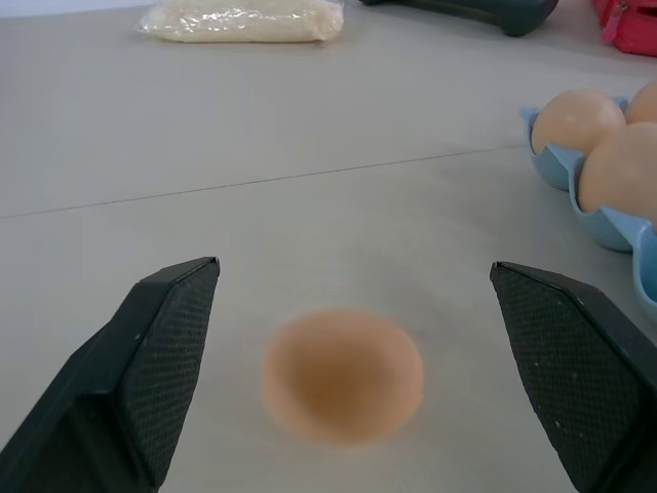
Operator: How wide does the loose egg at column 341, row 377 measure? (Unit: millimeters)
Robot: 50 millimeters
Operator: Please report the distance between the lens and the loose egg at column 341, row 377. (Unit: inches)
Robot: 4.9 inches
